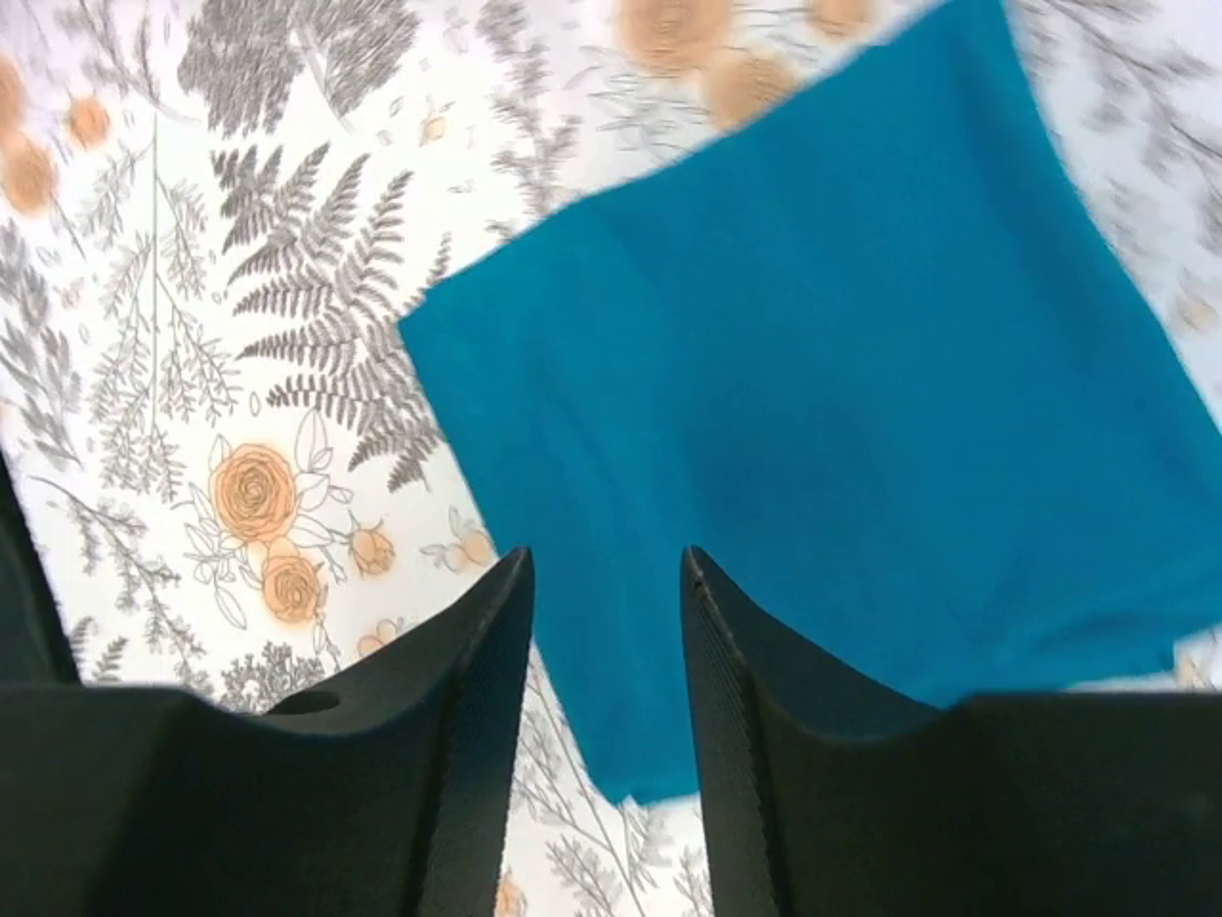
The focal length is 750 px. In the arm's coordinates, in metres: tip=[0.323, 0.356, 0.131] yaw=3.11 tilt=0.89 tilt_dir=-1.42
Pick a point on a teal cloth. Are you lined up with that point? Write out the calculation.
Teal cloth: pixel (846, 352)
Going straight down, the gripper lands at: (670, 529)
Offset right in the image ≈ 0.052 m
Offset up in the image ≈ 0.054 m
Image right, in the arm's axes = (cos(yaw), sin(yaw)) = (cos(3.11), sin(3.11)) = (-1.000, 0.032)
Image up, in the arm's axes = (-sin(yaw), cos(yaw)) = (-0.032, -1.000)
Move = offset right × image right + offset up × image up = 0.052 × (-1.000, 0.032) + 0.054 × (-0.032, -1.000) = (-0.054, -0.052) m
New position = tip + move = (0.323, 0.356) + (-0.054, -0.052) = (0.269, 0.304) m
Length of the move = √((-0.054)² + (-0.052)²) = 0.075 m
Lined up (within 0.02 m)? 0.075 ≥ 0.02, so no
